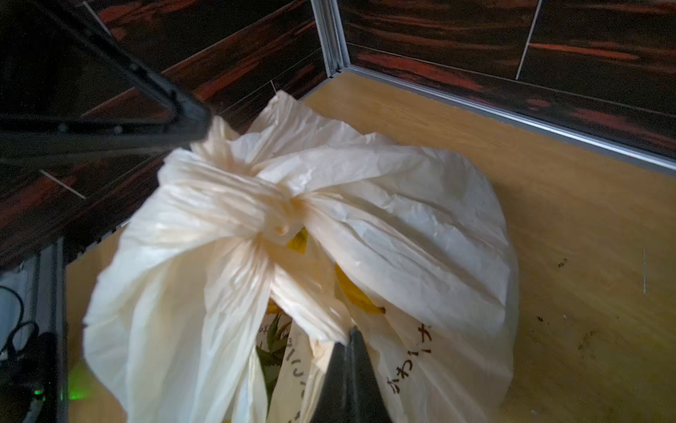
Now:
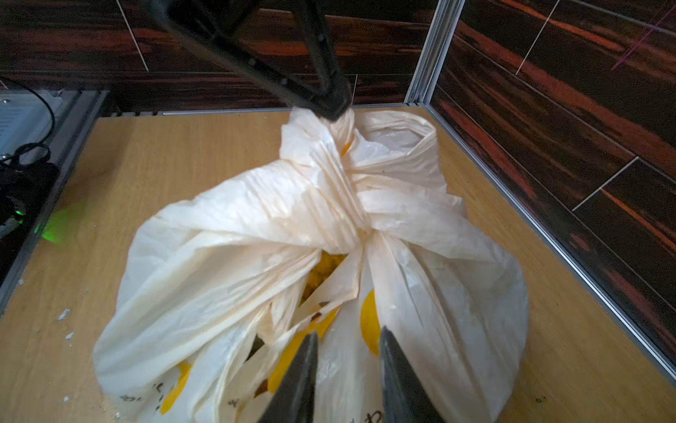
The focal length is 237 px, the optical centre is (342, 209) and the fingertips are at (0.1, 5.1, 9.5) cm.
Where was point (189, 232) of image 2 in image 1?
[121, 315]
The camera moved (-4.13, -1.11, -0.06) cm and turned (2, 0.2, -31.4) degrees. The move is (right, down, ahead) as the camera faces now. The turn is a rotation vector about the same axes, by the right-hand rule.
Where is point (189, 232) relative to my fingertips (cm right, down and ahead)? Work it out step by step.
Match in image 1: (121, 315)
Lens distortion: small
Without the rotation = (121, 315) rotated by (-2, -0.2, 31.4) degrees = (93, 192)
Disparity in x = 93 - 189 = -96 px
Pixels from centre = 93 - 342 = -249 px
Depth = (focal length · move right - pixels from centre · move ahead) / disparity = (237 · (-4.13) - (-249) · (-0.06)) / (-96) = (-978.81 - 14.94) / (-96) = -993.75 / (-96) = 10.4 cm
Right of the camera = (x - centre x) · depth / focal length = (189 - 342) · 10.4 / 237 = -6.7 cm
Down from the camera = (y - centre y) · depth / focal length = (232 - 209) · 10.4 / 237 = 1.0 cm
Offset = (right, down, depth) - fingertips = (-6.7, 1.0, 10.4) - (0.1, 5.1, 9.5) = (-6.8, -4.1, 0.9) cm
Between the fingers? no
